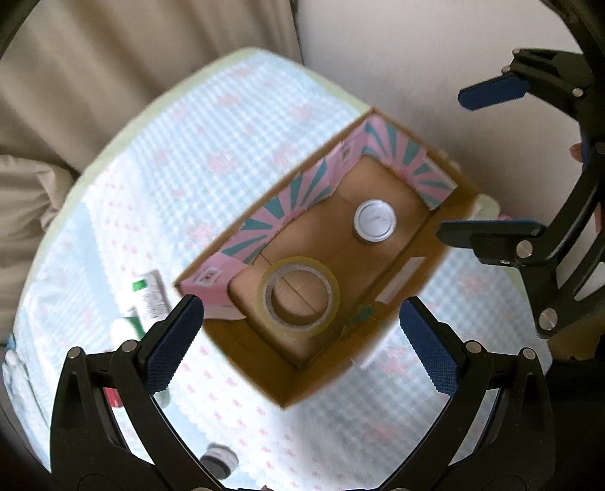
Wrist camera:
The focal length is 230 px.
Which is farther out, pixel (397, 187) or pixel (426, 108)? Answer in a sentence.
Pixel (426, 108) is deeper.
Pixel (292, 54) or pixel (182, 194): which one is nearer the camera? Tell me briefly.
Looks like pixel (182, 194).
In this picture, how far from the camera is pixel (390, 73)? (Unit: cm) No need to be exact. Tell me briefly.
Somewhere near 45cm.
am i right that pixel (228, 89) is further from camera than pixel (417, 213)
Reply YES or NO.
YES
So how far is pixel (182, 194) from pixel (390, 73)? (Unit: cm) No need to be exact. Tell me briefly.
Looks like 56cm.
